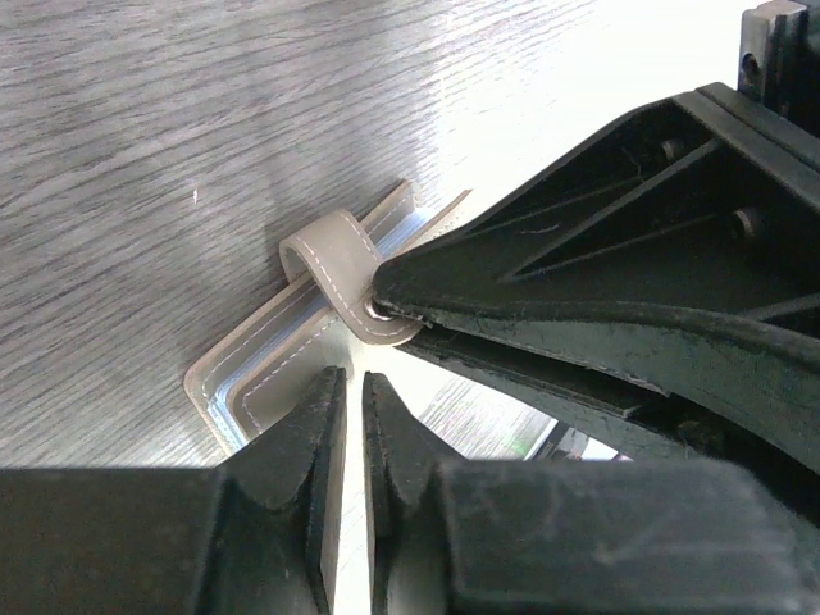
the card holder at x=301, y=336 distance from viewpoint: 5.5 inches
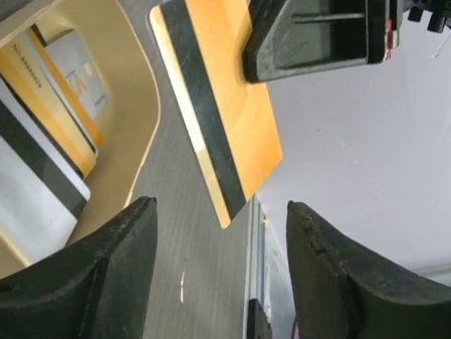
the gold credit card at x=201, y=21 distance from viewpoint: 5.9 inches
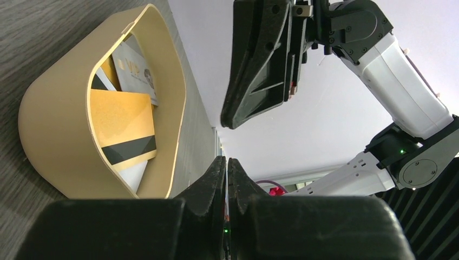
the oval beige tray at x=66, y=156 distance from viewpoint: 4.2 inches
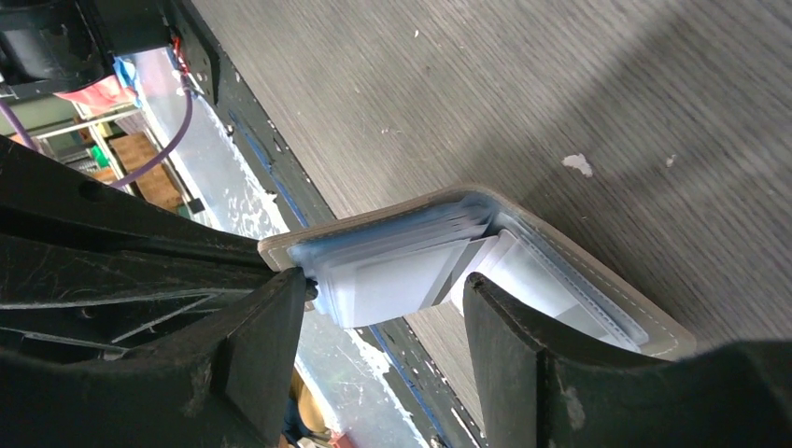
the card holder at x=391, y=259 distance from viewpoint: 5.8 inches
